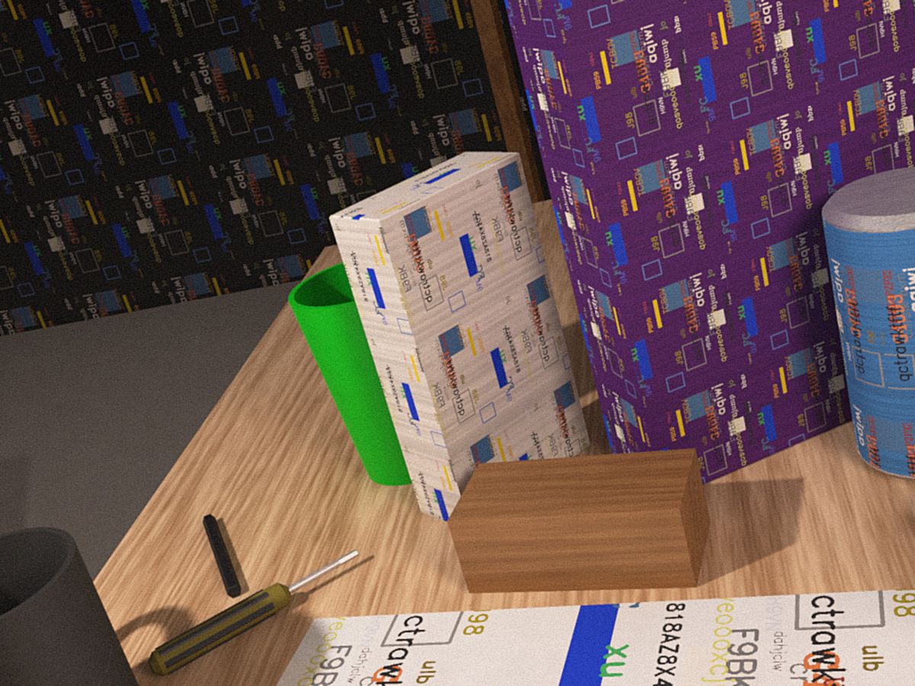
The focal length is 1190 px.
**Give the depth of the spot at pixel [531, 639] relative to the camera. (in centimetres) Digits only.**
48.1

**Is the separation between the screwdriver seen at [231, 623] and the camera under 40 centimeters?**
no

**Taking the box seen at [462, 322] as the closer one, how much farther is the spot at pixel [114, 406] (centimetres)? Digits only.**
233.3

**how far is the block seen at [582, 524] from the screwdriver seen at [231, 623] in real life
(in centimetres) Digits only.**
16.6

